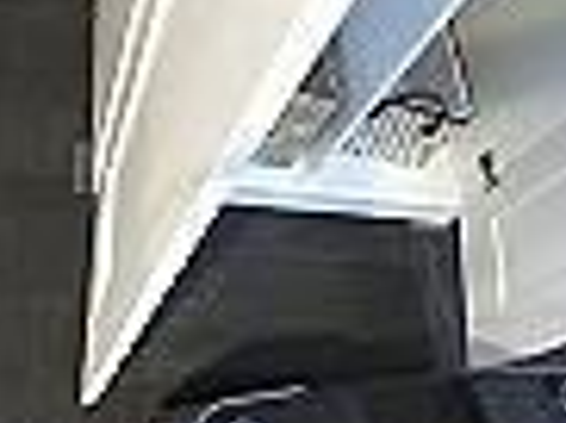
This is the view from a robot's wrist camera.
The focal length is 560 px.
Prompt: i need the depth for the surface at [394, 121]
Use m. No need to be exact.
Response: Around 1.08 m

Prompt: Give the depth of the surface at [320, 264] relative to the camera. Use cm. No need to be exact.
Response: Around 111 cm

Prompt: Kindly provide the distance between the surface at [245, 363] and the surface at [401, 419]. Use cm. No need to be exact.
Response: Around 30 cm

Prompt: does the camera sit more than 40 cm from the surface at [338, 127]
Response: Yes

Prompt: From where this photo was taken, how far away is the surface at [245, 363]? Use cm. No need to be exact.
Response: Around 95 cm

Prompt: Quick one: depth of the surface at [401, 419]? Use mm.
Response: Around 754 mm

